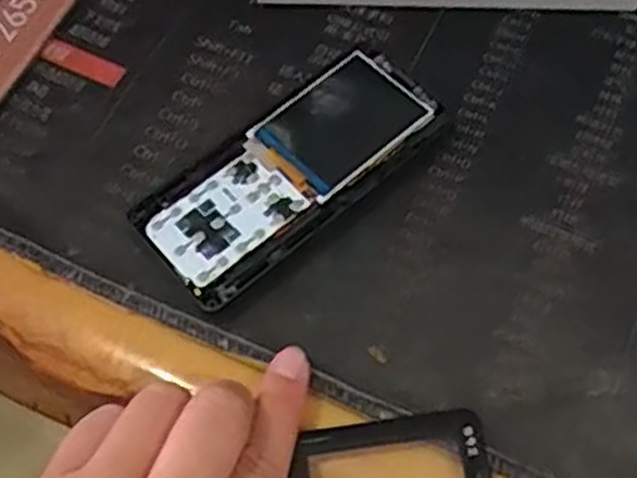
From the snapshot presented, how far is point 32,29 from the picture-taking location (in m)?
0.354

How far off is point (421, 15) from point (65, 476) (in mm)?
243

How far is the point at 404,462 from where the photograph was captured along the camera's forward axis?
0.873ft

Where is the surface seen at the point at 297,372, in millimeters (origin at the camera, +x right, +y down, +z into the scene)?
(-7, 45, 270)

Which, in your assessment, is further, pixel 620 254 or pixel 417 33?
pixel 417 33

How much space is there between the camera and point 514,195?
31.0cm

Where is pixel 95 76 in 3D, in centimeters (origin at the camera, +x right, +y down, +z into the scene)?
(-9.7, -7.1, 34.7)

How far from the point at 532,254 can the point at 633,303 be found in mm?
39

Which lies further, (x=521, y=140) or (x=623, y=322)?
(x=521, y=140)

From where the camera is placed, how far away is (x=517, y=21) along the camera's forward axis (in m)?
0.354

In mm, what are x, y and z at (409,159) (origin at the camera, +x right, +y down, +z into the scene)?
(35, -31, 312)

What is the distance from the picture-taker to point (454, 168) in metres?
0.318

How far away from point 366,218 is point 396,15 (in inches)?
4.24

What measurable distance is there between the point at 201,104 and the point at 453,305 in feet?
0.455

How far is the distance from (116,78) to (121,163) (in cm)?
4.6

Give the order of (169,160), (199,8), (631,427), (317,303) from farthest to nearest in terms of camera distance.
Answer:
(199,8) → (169,160) → (317,303) → (631,427)

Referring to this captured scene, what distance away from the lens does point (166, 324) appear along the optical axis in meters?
0.293

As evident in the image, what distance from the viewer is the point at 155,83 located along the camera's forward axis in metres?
0.344

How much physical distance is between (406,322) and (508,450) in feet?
0.184

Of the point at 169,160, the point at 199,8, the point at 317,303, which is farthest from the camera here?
the point at 199,8

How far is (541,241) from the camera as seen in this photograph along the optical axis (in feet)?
0.987

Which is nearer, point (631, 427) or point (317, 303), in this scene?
point (631, 427)

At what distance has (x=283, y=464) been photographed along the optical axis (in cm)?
25.1
